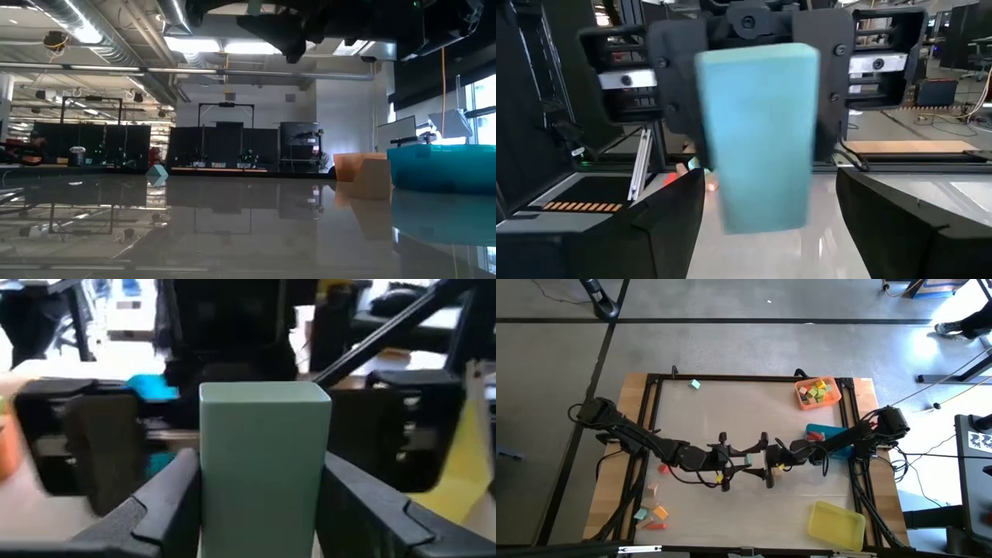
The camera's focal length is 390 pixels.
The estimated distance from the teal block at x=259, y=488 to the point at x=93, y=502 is 0.081 metres.
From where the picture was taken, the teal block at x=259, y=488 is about 0.094 metres away.
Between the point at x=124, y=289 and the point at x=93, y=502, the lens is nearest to the point at x=93, y=502.
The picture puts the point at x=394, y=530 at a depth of 0.066 metres.
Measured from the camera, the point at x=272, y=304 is 0.149 metres away.
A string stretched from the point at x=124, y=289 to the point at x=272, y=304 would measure 3.236 metres.
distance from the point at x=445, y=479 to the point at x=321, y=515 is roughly 0.353 metres
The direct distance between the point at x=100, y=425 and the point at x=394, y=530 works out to 0.110 metres.
